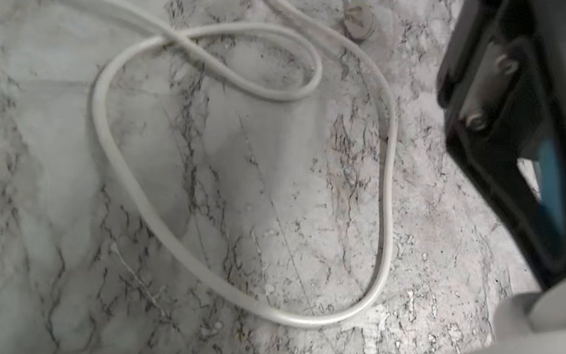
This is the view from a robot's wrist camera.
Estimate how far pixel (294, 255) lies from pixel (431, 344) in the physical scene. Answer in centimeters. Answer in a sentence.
A string stretched from pixel (431, 344) to pixel (294, 255) would measure 10.8 cm.
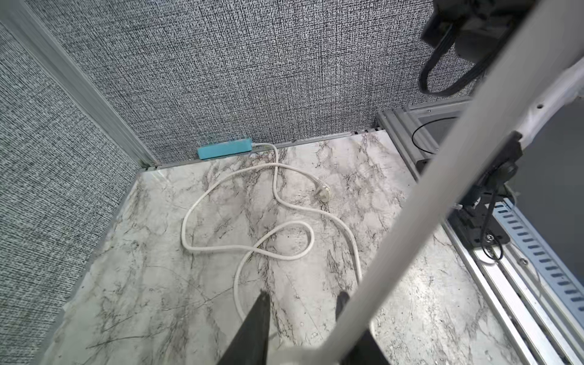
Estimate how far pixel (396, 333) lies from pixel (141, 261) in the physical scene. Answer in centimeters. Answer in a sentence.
A string stretched from pixel (141, 261) to pixel (396, 333) would measure 46.2 cm.
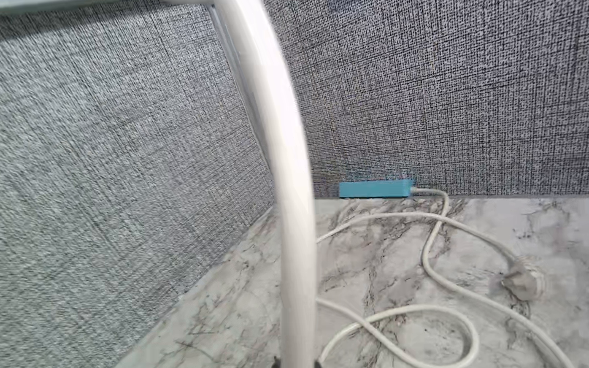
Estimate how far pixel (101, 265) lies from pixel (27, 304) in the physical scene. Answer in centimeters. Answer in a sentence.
A string stretched from pixel (27, 304) to pixel (101, 265) would measure 9.8 cm.
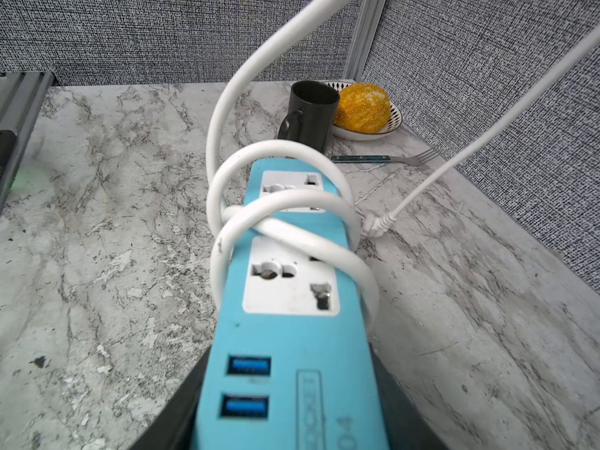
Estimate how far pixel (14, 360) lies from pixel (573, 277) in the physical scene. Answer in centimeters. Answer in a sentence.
A string stretched from pixel (573, 277) to pixel (14, 360) would measure 68.7 cm.
